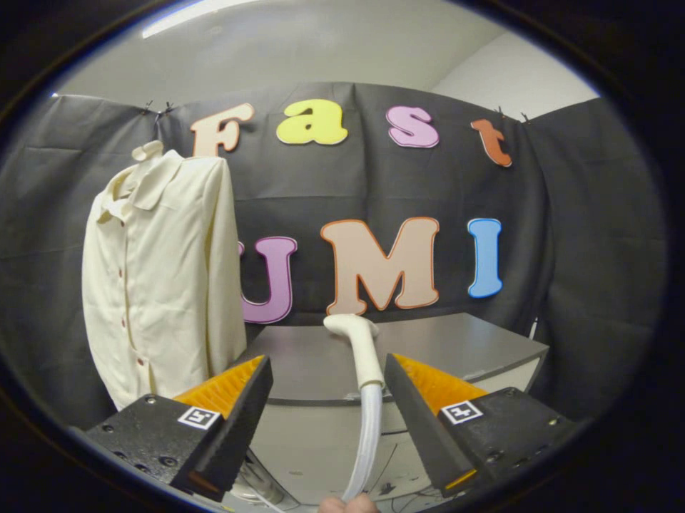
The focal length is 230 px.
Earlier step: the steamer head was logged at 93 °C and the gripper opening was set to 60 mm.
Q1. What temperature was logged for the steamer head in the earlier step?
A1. 93 °C

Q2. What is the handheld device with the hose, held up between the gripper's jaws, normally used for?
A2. It looks like a garment steamer head, which is used to remove wrinkles from clothes.

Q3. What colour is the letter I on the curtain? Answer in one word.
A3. Blue

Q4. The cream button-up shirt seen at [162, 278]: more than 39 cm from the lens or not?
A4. No

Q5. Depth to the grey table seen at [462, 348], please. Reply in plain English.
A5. About 34.0 cm from the camera.

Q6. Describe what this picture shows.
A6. A two-jawed gripper faces a white hose with a cream-coloured head, with a hanging garment on the left, a cabinet-like surface ahead and large colourful letters on a dark curtain behind.

